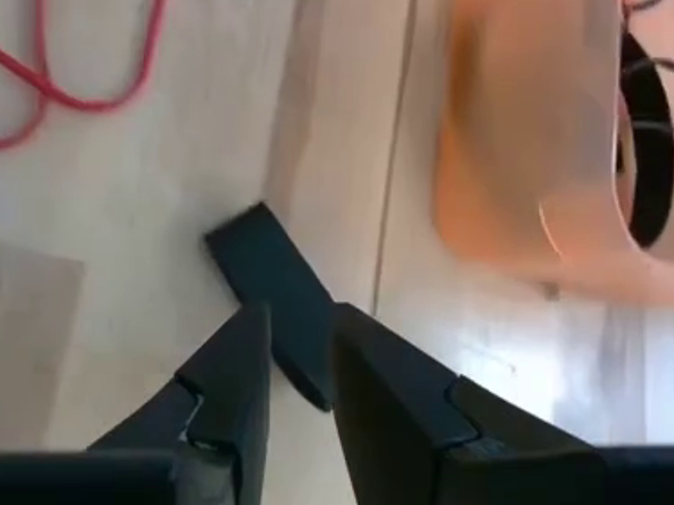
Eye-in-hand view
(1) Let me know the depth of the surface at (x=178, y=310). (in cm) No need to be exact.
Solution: The surface at (x=178, y=310) sits about 15 cm away.
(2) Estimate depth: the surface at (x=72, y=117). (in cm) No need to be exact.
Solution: Roughly 14 cm.
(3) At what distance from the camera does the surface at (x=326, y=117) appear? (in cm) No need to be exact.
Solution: The camera is 18 cm from the surface at (x=326, y=117).
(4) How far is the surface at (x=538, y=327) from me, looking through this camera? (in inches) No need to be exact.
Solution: Approximately 9 in.
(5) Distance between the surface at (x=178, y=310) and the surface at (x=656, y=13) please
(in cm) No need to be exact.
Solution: I'd say 25 cm.
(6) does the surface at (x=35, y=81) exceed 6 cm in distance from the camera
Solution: Yes.
